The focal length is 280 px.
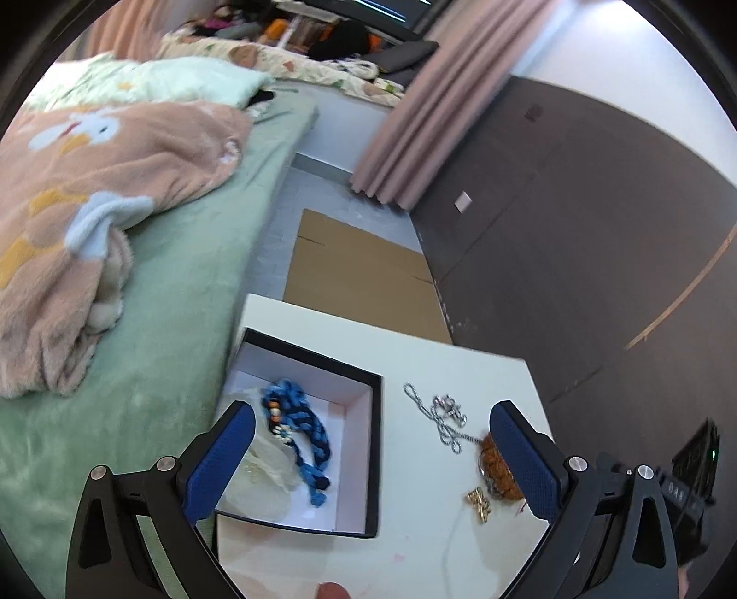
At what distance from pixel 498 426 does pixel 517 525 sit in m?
0.269

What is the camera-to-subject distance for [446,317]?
1204 mm

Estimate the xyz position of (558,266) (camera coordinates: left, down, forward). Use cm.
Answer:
(-59.6, -17.2, 74.3)

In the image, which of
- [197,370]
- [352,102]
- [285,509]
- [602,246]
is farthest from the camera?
[352,102]

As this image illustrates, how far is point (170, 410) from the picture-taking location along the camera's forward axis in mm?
162

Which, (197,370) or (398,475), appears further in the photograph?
(398,475)

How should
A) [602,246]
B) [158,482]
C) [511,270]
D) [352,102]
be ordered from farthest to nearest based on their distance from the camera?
1. [352,102]
2. [511,270]
3. [602,246]
4. [158,482]

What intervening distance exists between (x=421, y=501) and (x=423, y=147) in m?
1.558

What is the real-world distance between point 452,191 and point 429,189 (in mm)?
263

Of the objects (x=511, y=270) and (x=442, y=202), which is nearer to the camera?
(x=511, y=270)

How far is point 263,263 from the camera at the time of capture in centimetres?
90.5

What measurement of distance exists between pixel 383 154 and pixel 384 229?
41.7 cm

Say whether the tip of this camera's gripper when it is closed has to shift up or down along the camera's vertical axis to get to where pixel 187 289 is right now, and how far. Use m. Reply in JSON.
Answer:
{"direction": "up", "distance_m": 0.064}

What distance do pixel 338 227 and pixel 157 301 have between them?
1.134 m

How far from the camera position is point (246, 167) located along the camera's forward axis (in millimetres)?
408

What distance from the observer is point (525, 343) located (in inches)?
31.84

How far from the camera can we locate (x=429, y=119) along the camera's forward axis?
3.848ft

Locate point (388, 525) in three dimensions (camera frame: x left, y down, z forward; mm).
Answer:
(-15, 166, 187)

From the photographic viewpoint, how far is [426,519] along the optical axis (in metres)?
0.203

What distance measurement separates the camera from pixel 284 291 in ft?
2.887

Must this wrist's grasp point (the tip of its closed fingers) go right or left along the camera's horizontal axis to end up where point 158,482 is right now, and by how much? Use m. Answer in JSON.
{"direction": "left", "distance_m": 0.056}

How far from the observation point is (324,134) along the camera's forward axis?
132.2cm

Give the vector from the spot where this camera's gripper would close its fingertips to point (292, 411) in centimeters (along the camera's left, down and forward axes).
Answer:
(5.7, 3.2, 6.6)

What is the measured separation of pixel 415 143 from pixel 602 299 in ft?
3.865

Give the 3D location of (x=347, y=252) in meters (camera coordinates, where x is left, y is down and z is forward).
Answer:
(0.096, -0.286, 1.166)

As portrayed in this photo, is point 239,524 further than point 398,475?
No

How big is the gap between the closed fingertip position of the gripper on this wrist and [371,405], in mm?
69
